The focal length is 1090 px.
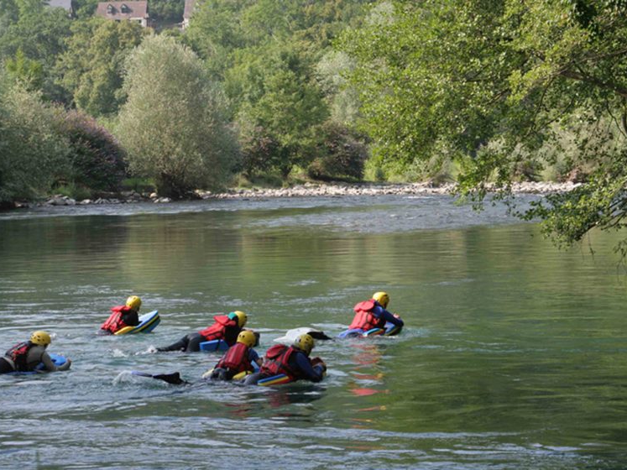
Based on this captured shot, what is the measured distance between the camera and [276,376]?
57.6ft

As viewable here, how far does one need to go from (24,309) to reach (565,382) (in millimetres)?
14638

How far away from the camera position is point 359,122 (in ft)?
86.9

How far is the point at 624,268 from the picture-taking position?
33213mm

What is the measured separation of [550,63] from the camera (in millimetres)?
19371

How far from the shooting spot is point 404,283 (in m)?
31.0

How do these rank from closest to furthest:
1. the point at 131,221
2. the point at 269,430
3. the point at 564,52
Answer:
the point at 269,430 → the point at 564,52 → the point at 131,221

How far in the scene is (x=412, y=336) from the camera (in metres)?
22.3

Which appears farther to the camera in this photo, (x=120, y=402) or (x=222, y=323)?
(x=222, y=323)

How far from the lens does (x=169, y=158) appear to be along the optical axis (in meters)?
76.9

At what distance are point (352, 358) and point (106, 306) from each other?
9313 millimetres

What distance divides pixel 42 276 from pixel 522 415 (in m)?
22.3

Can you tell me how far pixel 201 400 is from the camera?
16.5 metres

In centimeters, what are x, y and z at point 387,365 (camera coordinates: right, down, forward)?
(130, 230, 1927)

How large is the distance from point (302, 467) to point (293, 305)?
14239 millimetres

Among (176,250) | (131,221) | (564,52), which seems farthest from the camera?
(131,221)

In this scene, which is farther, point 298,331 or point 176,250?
point 176,250

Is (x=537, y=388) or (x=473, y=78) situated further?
(x=473, y=78)

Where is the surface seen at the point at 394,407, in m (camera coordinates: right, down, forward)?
(1.17, 2.50, 15.86)

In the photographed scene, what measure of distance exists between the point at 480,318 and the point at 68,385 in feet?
33.4

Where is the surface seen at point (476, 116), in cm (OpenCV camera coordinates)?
(336, -245, 2254)

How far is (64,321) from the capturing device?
24844mm

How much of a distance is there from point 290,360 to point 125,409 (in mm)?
2905
